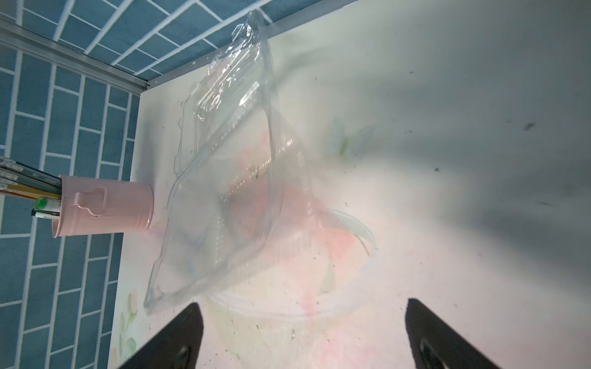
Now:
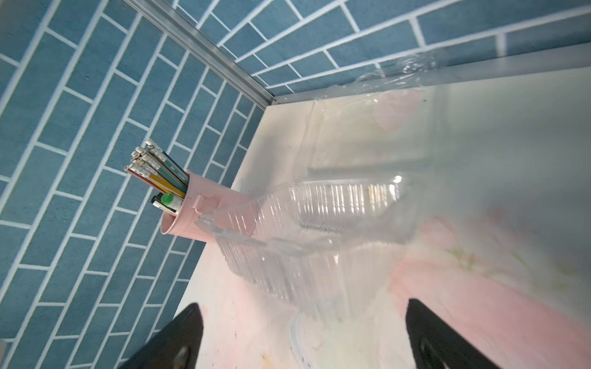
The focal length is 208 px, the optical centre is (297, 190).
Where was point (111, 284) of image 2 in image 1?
[30, 309]
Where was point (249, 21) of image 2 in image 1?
[70, 13]
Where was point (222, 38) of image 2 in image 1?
[55, 31]
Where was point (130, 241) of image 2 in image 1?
[34, 263]
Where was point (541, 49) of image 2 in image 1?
[282, 16]
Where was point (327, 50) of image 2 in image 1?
[158, 32]
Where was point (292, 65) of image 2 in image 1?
[140, 49]
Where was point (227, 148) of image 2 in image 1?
[115, 144]
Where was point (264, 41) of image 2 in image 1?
[98, 30]
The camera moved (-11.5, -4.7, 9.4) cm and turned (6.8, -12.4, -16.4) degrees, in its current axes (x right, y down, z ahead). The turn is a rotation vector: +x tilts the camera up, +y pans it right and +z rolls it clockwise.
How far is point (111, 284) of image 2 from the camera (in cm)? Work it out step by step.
In image 1: (30, 309)
Lens distortion: small, but non-square pixels can throw off triangulation
Estimated depth ~ 42.6 cm
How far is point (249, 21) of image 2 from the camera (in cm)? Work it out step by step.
In image 1: (70, 13)
Lens distortion: small, but non-square pixels can throw off triangulation
Estimated depth ~ 30.8 cm
